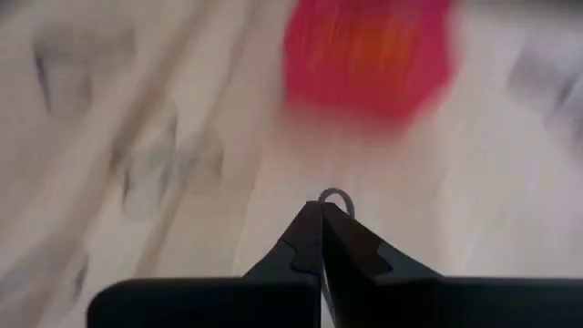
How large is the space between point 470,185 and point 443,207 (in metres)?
0.035

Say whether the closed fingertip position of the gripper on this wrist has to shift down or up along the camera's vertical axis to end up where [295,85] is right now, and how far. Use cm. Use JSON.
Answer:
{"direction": "up", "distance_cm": 8.2}

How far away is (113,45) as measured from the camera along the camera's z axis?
267 millimetres

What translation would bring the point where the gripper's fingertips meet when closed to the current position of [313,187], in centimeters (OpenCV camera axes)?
(0.4, -0.3, 11.0)

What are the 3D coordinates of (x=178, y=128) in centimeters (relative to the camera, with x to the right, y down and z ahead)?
(-9.0, -3.0, 23.1)

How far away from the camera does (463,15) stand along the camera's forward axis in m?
0.361

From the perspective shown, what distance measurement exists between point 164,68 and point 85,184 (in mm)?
119

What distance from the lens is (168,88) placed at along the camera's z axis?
249 millimetres

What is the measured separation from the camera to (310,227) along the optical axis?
0.276ft

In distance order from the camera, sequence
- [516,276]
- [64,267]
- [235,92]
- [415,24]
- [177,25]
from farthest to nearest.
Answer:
[415,24] → [177,25] → [235,92] → [516,276] → [64,267]

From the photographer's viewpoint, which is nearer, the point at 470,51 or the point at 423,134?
the point at 423,134

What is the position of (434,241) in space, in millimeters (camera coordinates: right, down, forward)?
(99, 53, 208)

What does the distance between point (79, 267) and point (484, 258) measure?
26.3 centimetres

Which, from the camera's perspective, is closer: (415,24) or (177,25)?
(177,25)

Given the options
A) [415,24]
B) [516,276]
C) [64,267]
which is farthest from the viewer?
[415,24]

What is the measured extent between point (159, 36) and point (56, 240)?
0.197 metres

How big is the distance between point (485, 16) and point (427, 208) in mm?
296

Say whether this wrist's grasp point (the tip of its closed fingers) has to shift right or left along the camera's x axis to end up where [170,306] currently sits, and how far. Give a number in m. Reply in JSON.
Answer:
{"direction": "left", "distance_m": 0.025}

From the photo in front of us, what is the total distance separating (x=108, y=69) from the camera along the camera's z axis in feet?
0.825

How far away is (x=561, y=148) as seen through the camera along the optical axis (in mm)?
267

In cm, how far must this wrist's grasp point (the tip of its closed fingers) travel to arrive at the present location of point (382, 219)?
11.7

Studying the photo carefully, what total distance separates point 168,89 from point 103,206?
10.9cm

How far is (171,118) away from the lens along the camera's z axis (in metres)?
0.234

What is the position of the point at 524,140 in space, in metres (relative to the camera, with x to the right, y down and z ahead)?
(0.210, -0.023, 0.267)

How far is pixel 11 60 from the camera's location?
0.801 ft

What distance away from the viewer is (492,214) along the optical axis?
0.224 meters
